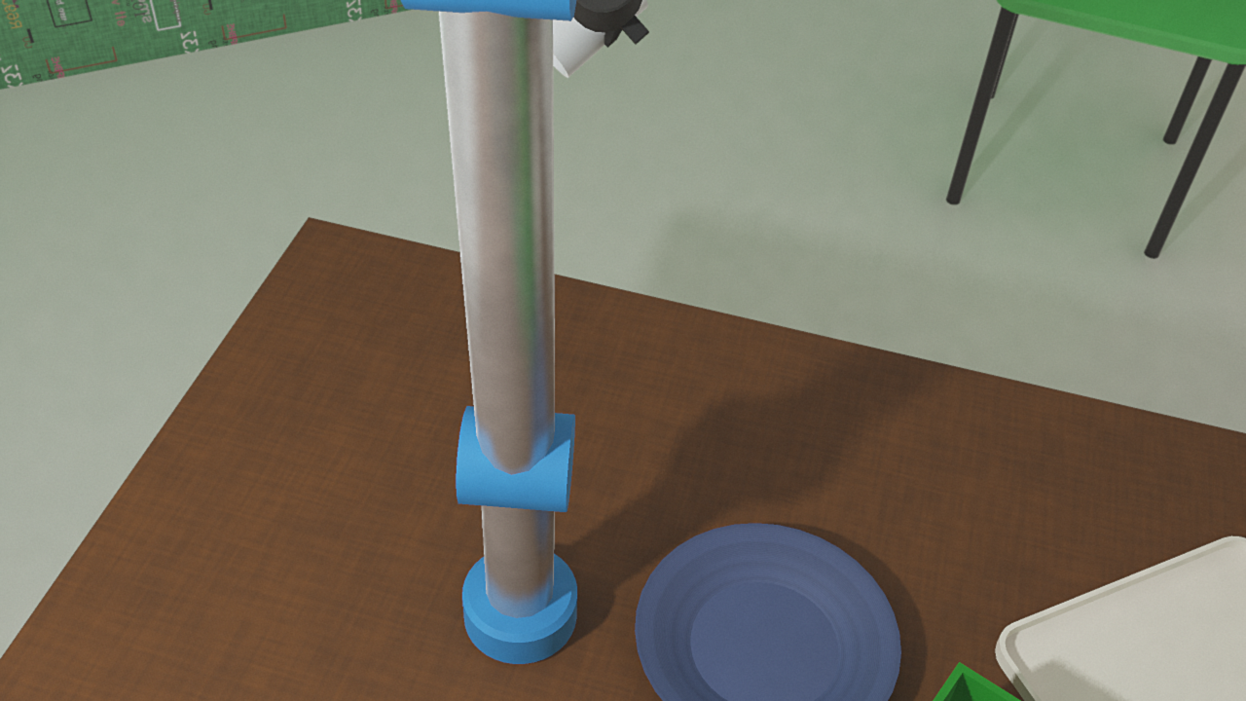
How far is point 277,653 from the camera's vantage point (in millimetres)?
884

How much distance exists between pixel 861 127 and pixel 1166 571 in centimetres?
188.3

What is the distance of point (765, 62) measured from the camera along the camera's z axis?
113.30 inches

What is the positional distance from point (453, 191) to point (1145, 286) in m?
1.304

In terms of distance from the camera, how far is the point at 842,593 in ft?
3.027

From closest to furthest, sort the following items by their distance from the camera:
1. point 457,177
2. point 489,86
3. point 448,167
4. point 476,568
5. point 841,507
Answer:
point 489,86 → point 457,177 → point 476,568 → point 841,507 → point 448,167

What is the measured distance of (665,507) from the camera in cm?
98.2

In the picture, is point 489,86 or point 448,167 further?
point 448,167

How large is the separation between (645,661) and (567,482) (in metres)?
0.175

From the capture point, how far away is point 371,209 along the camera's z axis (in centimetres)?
248.7

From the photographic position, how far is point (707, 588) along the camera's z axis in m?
0.927

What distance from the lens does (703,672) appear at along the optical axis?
884mm

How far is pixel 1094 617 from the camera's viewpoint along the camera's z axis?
929 millimetres

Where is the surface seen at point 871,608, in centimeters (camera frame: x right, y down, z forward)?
(17.1, 17.7, 91.0)

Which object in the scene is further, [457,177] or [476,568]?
[476,568]

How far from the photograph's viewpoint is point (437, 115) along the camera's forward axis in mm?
2697

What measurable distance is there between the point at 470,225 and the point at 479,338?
3.27 inches

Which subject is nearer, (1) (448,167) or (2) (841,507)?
(2) (841,507)

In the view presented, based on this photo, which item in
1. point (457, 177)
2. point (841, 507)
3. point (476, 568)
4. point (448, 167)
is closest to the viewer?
point (457, 177)

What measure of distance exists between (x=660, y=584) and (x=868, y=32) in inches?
90.69

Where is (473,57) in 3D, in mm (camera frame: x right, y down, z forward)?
(-59, -115, 521)

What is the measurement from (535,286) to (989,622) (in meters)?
0.471

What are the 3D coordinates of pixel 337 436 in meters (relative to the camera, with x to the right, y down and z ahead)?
(-0.219, 0.066, 1.014)
